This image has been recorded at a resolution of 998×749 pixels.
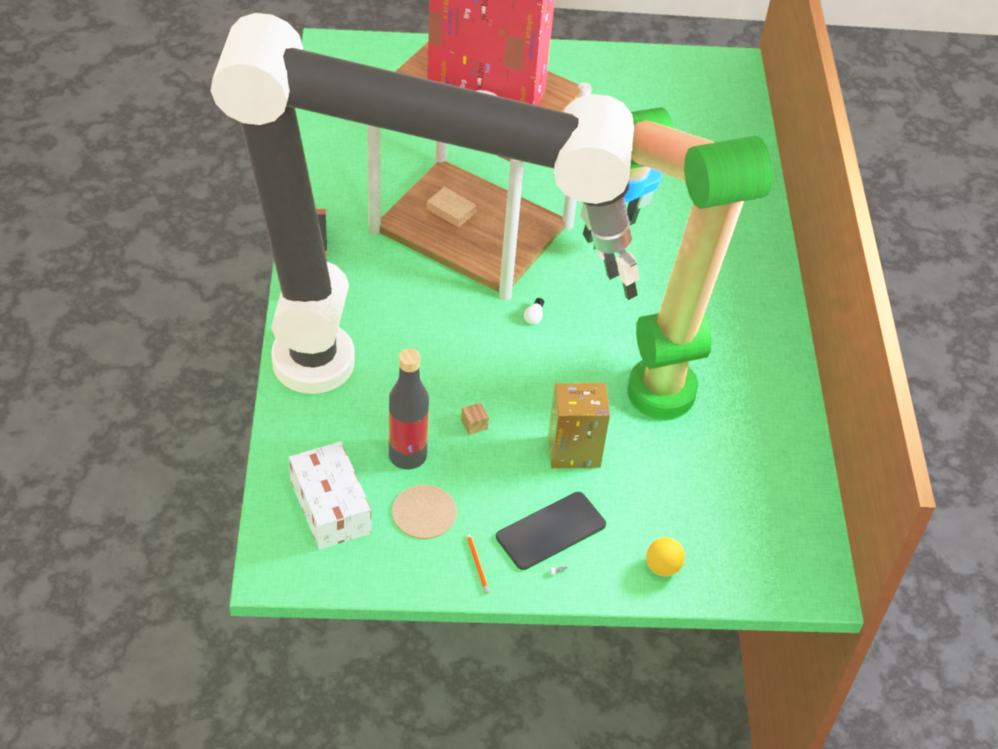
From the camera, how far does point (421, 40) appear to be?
305.0cm

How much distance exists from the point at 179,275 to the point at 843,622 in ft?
6.523

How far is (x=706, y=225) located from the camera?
6.938 feet

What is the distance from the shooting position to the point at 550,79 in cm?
250.3

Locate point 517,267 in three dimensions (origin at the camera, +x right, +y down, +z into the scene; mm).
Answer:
(32, -183, 2637)

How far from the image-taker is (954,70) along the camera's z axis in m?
4.334

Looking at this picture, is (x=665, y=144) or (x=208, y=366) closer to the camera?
(x=665, y=144)

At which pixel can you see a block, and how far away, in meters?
(475,419), 2.397 meters

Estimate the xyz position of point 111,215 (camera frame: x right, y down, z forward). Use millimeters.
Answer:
(-948, -388, 3771)

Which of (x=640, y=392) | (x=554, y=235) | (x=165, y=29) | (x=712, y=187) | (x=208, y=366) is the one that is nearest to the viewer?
(x=712, y=187)

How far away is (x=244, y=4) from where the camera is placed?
434.3 cm

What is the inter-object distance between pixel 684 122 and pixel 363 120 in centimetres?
104.6

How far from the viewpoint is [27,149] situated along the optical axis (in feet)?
12.820

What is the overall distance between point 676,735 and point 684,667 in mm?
149

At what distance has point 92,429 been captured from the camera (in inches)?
131.69

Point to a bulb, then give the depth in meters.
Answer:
(534,311), 2.555 meters

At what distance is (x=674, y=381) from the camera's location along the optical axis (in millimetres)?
2422

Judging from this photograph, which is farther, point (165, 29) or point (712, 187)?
point (165, 29)

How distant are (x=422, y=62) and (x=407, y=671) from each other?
3.926 feet
